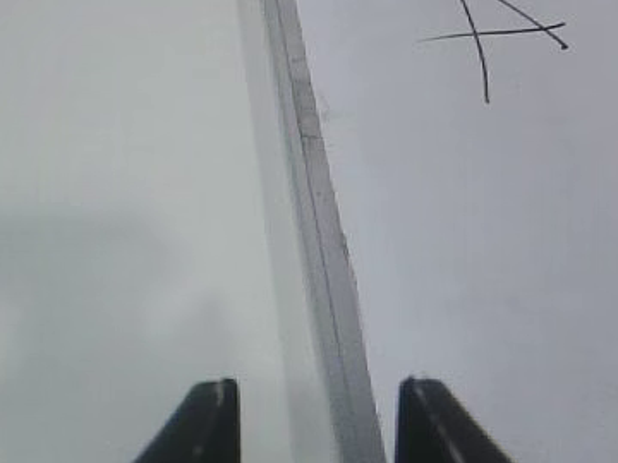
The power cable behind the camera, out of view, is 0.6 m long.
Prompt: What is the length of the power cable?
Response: The power cable is 0.6 m long.

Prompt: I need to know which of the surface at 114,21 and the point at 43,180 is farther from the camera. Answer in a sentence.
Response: Out of the surface at 114,21 and the point at 43,180, the one further from the camera is the surface at 114,21.

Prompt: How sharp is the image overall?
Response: Somewhat soft and low-resolution

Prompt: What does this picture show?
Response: A close view of a pale, smooth surface divided by a slanting grey strip, with dark crossing lines at the top right and two dark gripper tips at the bottom edge.

